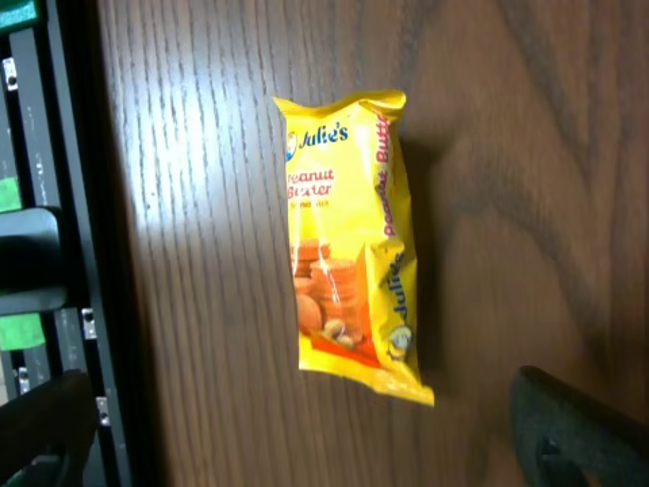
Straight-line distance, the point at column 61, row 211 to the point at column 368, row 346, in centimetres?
14.4 cm.
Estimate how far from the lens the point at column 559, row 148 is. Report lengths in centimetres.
18.0 cm.
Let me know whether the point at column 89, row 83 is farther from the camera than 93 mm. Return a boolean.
True
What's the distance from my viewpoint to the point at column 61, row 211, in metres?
0.186 m.
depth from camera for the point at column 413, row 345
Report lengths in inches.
6.2 in.
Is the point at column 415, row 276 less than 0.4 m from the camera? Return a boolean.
True
